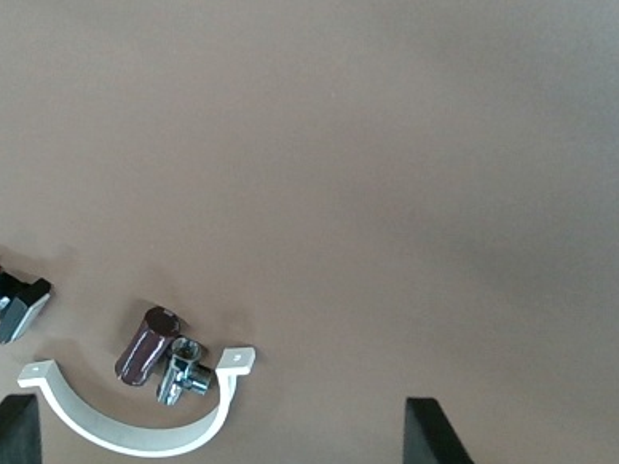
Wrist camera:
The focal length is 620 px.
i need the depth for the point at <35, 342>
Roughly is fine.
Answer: 0.50 m
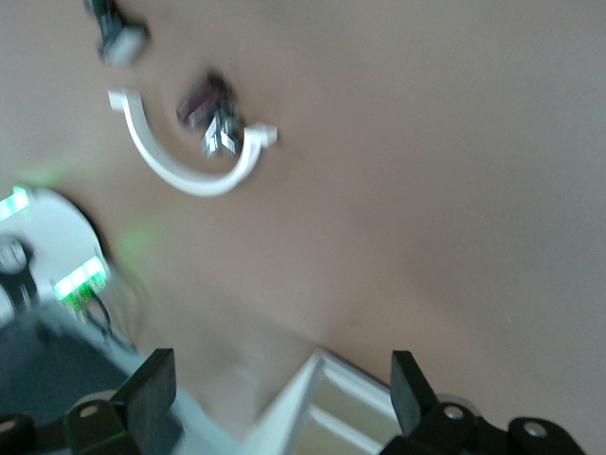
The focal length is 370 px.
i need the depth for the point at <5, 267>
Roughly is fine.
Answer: 0.49 m
